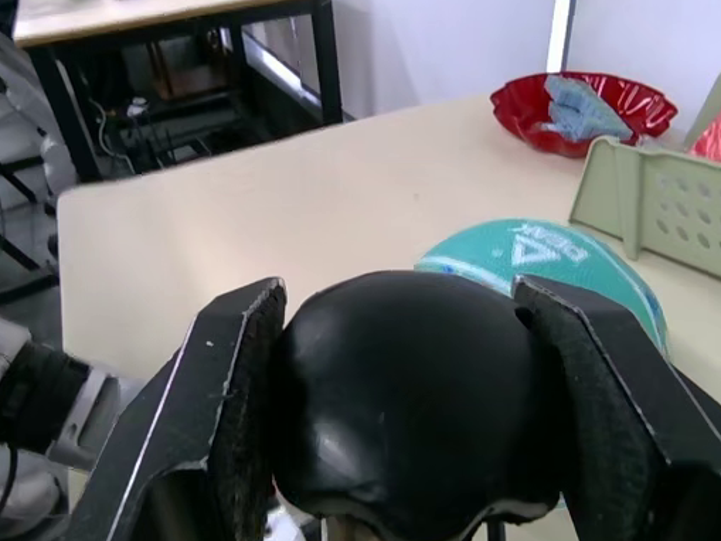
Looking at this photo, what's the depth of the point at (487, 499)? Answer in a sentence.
From the viewpoint of this photo, the point at (487, 499) is 6.7 cm away.

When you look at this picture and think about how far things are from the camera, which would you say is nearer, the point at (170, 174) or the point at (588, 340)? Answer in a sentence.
Of the point at (170, 174) and the point at (588, 340), the camera is closer to the point at (588, 340).

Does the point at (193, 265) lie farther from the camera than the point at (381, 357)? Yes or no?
Yes.

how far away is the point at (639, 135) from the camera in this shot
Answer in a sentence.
Measured from the camera, the point at (639, 135) is 68.8 cm away.

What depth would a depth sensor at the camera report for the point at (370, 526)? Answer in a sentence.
Seen from the camera, the point at (370, 526) lies at a depth of 6.8 cm.

